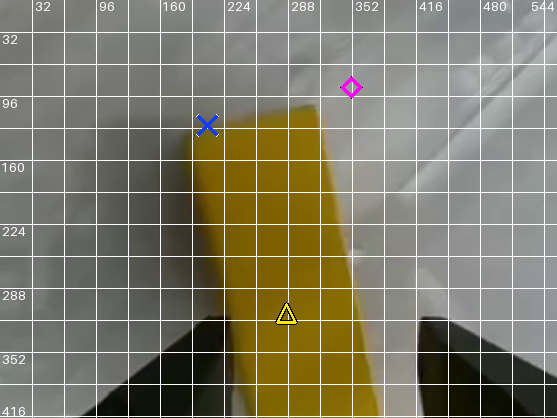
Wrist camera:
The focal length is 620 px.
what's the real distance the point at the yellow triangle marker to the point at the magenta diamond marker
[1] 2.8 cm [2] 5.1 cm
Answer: [2]
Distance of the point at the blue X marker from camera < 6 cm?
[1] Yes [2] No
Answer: [2]
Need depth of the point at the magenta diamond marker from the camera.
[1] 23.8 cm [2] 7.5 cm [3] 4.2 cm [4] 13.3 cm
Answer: [4]
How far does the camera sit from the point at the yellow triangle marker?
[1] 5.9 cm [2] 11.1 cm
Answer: [2]
